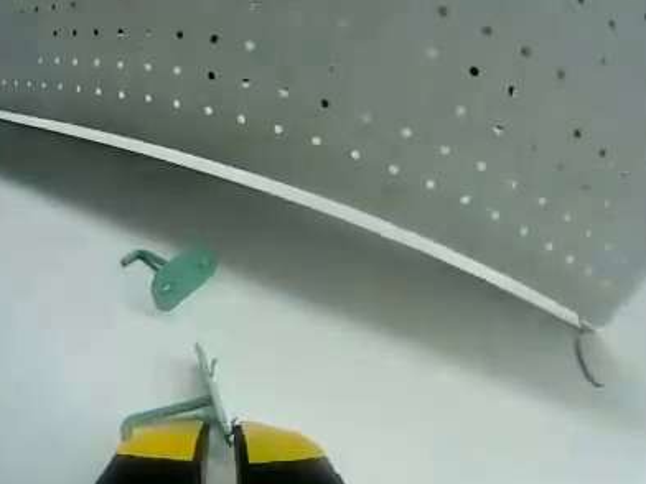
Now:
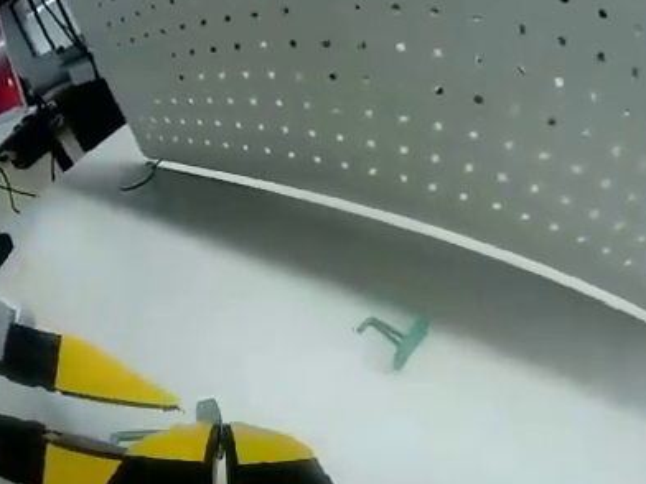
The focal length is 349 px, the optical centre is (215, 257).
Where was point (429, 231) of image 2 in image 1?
[238, 178]
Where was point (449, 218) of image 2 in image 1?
[260, 158]
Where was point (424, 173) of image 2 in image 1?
[232, 103]
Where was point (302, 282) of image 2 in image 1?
[75, 213]
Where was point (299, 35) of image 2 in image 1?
out of view
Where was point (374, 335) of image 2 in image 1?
[142, 269]
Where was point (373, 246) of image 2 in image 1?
[166, 185]
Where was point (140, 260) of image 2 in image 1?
out of view
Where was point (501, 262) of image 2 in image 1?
[326, 215]
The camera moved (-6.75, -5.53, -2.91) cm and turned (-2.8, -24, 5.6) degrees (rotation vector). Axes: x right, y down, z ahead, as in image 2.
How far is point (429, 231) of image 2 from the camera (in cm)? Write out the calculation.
Match in image 1: (238, 178)
Lens distortion: too large to triangulate
Depth by eye ≈ 25.2 cm
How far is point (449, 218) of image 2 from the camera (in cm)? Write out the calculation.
Match in image 1: (260, 158)
Lens distortion: too large to triangulate
Depth by eye ≈ 22.5 cm
